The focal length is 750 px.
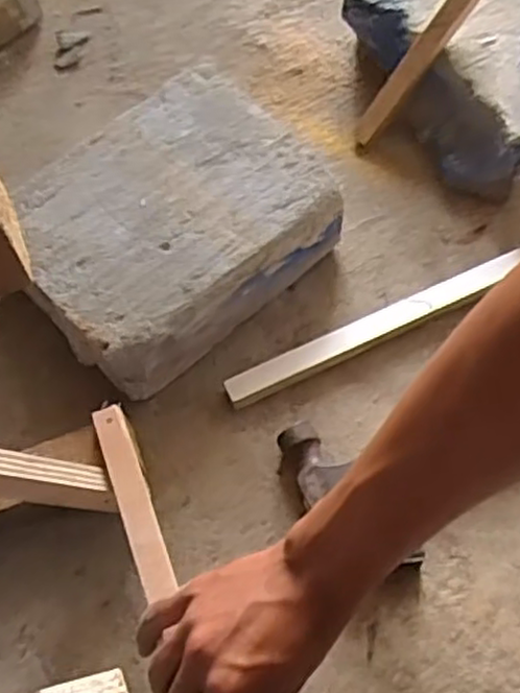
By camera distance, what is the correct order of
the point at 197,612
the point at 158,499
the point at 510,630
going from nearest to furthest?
1. the point at 197,612
2. the point at 510,630
3. the point at 158,499

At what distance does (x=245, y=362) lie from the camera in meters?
0.606

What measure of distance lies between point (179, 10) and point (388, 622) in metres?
0.664

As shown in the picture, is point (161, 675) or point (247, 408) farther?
point (247, 408)

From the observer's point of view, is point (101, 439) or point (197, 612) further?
point (101, 439)

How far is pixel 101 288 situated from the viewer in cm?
56.2

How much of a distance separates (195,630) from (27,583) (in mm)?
183

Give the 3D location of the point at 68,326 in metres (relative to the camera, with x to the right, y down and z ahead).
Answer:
(-0.143, -0.014, 0.557)

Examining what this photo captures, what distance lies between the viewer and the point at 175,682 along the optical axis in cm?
40.0

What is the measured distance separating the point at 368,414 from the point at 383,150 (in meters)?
0.280

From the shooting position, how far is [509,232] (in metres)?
0.650

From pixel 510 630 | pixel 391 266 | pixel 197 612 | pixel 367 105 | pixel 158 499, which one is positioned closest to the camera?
pixel 197 612

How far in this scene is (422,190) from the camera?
0.691 m

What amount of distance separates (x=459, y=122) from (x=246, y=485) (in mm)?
367

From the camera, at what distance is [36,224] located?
23.58 inches

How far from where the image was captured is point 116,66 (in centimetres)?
78.7

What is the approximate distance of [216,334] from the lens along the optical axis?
60.5 cm

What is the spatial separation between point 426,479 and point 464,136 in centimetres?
41.1

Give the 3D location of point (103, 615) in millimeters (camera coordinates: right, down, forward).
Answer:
(-109, 188, 513)

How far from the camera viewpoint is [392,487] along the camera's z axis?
1.149ft

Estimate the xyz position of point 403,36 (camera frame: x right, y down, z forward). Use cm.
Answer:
(13.2, -28.4, 69.8)

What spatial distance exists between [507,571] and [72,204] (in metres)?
0.432

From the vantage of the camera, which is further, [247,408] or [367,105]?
[367,105]
